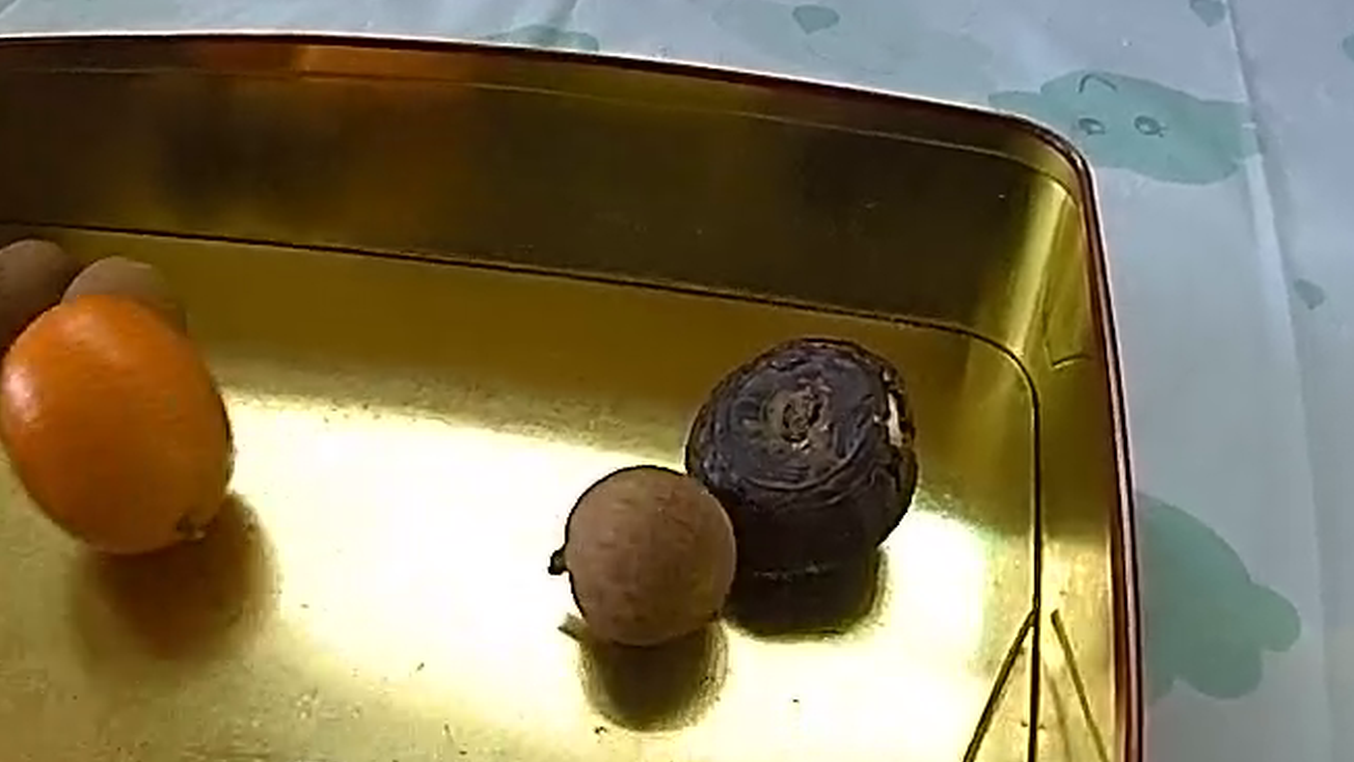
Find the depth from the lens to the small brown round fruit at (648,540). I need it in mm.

~174 millimeters

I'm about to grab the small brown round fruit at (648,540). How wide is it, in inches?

~0.9 inches

